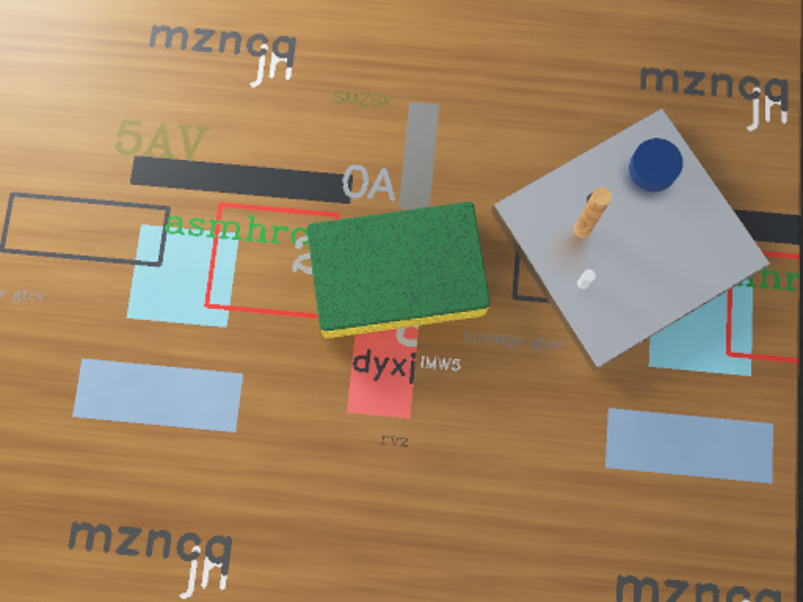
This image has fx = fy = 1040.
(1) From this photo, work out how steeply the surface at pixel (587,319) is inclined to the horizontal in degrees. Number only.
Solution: 0
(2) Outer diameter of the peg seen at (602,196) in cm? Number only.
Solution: 1.1
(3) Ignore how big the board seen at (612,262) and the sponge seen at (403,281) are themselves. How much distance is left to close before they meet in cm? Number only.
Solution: 1.3
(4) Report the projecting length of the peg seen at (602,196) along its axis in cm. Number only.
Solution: 6.4
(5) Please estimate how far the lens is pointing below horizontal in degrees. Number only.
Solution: 77
